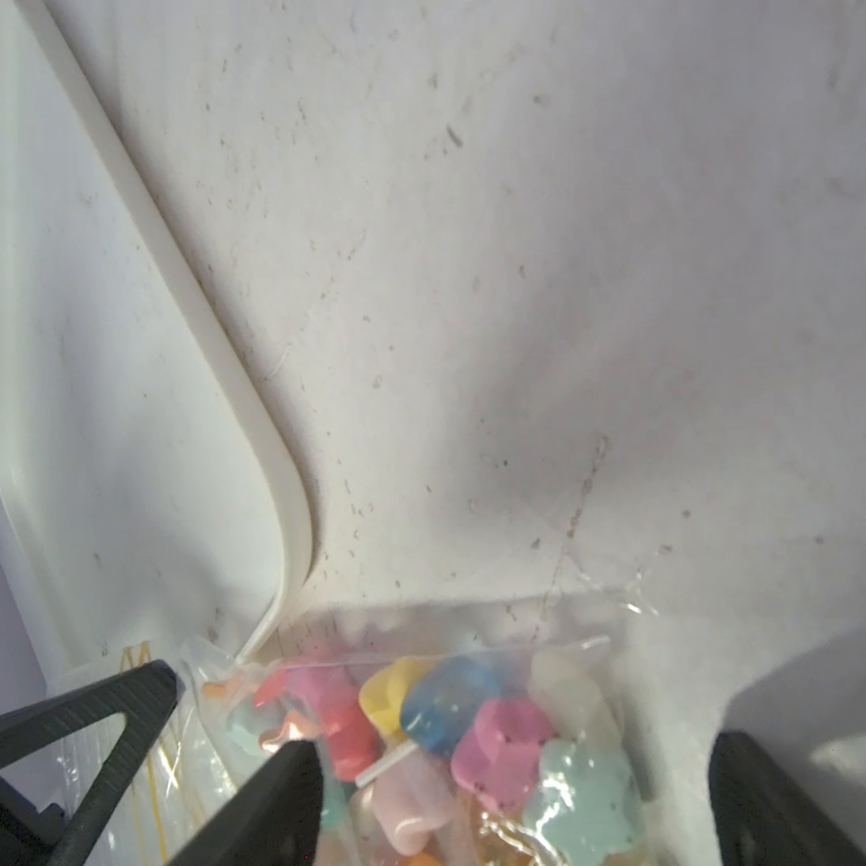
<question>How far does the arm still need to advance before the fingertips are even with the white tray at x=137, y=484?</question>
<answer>I'd say 16.1 cm.</answer>
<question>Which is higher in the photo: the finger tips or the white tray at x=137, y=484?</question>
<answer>In the photo, the white tray at x=137, y=484 appears higher than the finger tips.</answer>
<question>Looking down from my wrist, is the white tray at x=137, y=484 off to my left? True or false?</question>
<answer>true</answer>
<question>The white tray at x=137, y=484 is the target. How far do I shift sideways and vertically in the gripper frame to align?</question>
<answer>Move the gripper 18.2 cm left and 3.5 cm down.</answer>
